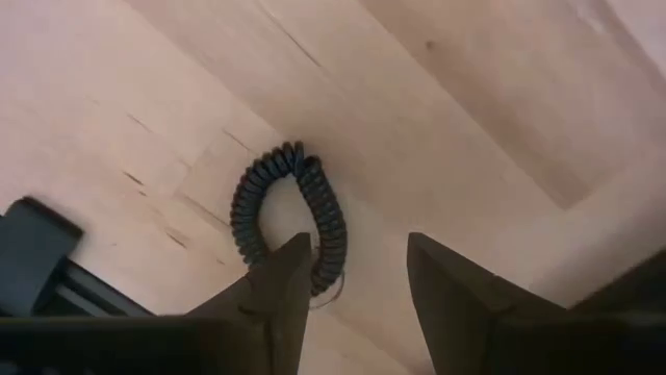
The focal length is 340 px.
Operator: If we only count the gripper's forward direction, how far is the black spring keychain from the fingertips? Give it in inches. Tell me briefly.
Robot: Estimated 0.5 inches.
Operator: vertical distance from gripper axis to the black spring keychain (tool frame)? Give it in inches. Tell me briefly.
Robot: Move 1.0 inches up.
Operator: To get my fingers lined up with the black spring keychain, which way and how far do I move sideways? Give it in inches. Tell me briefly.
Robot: Looks like 1.0 inches to the left.
